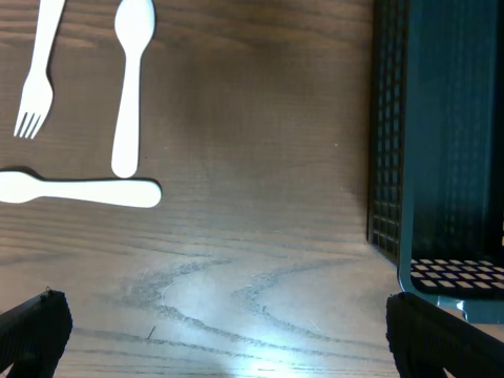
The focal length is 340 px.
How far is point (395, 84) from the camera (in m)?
0.239
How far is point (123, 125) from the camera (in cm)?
29.4
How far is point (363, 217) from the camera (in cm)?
29.5
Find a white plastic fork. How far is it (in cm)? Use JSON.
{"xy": [37, 89], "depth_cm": 29.3}
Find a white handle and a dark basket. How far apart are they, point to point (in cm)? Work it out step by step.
White handle: at (138, 193), depth ≈ 29.5 cm
Dark basket: at (462, 215), depth ≈ 29.1 cm
Gap in the image plane ≈ 28.0 cm
Depth gap = 29.5 - 29.1 = 0.4 cm
Total distance = sqrt(gap in the image plane^2 + depth gap^2) = sqrt(28.0^2 + 0.4^2) = 28.0 cm
